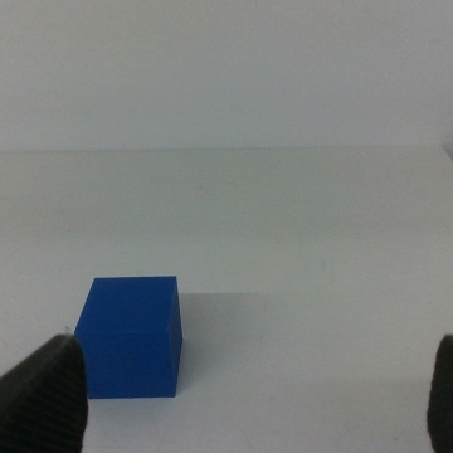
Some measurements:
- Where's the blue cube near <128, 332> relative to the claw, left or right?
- left
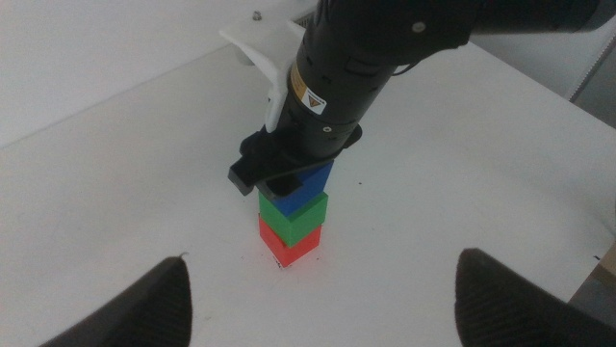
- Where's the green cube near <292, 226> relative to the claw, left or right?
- left
